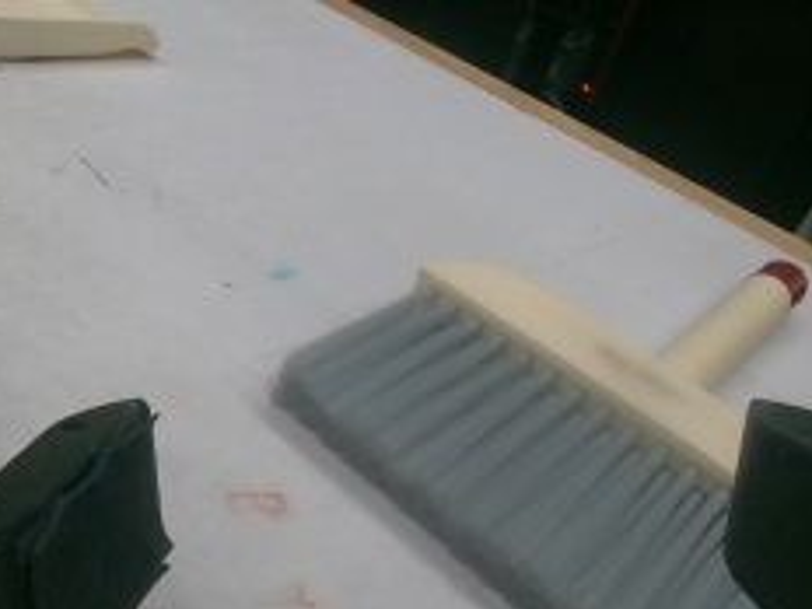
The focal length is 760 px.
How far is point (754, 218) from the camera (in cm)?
48.9
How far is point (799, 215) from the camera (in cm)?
158.3
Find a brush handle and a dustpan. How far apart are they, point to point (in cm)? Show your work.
Brush handle: at (743, 320), depth ≈ 28.4 cm
Dustpan: at (36, 36), depth ≈ 33.5 cm
Difference across the image ≈ 31.8 cm
Depth difference = 33.5 - 28.4 = 5.1 cm
Straight-line distance = √(difference across the image² + depth difference²) = √(31.8² + 5.1²) = 32.2 cm
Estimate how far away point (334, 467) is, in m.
0.20
